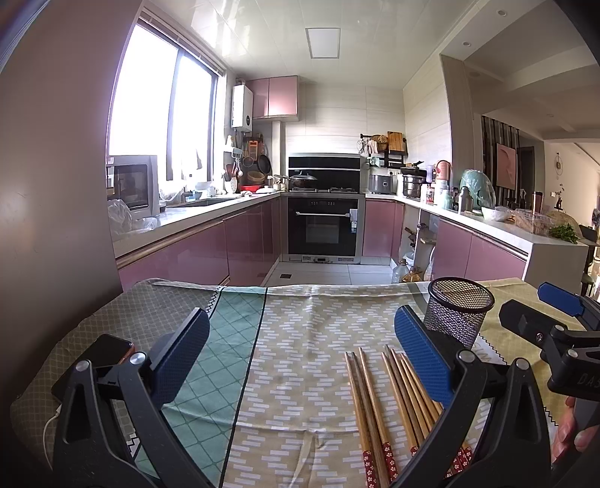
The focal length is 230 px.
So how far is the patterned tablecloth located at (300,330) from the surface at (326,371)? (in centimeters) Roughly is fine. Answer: 9 cm
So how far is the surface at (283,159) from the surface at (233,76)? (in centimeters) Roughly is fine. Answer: 128 cm
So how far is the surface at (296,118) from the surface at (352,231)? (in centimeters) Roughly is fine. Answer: 156 cm
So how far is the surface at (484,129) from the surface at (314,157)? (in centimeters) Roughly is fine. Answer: 275 cm
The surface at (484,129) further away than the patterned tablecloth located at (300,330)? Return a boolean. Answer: True
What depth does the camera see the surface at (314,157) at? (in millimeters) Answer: 2699 mm
